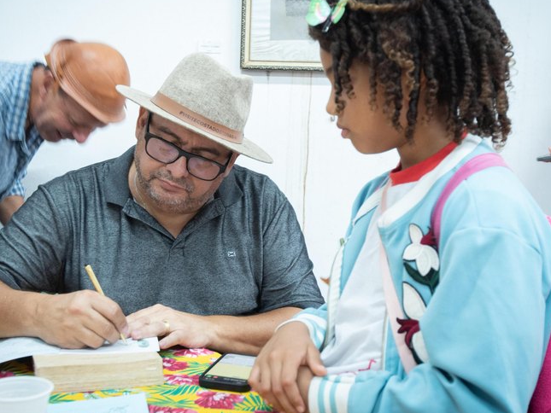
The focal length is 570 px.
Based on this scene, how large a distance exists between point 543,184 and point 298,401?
2.02 metres

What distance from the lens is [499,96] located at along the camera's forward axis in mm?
923

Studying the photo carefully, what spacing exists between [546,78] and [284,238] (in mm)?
1408

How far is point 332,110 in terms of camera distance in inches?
37.8

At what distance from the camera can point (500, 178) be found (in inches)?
31.6

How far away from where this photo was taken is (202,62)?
1.66m

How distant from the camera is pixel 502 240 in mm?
720

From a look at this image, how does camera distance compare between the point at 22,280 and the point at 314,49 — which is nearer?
the point at 22,280

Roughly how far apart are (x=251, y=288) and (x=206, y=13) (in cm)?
116

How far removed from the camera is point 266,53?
2273mm

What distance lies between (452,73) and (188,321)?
2.75 feet

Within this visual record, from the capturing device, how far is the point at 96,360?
100cm

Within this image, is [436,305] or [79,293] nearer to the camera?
[436,305]

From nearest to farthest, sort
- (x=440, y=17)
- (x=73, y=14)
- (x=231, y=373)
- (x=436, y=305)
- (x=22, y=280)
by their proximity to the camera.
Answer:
(x=436, y=305) → (x=440, y=17) → (x=231, y=373) → (x=22, y=280) → (x=73, y=14)

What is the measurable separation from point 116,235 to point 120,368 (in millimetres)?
725

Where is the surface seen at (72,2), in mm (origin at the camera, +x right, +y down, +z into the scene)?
(-799, -801, 2213)

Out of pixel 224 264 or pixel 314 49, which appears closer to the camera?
pixel 224 264

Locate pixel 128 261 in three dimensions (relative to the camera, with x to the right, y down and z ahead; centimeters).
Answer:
(-43, 16, 165)

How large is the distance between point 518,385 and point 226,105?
116cm

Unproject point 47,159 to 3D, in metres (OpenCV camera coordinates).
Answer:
(-0.92, -0.19, 2.27)

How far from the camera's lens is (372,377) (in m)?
0.79

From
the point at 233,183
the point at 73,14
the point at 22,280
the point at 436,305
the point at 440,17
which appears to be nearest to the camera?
the point at 436,305

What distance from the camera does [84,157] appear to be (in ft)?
7.47
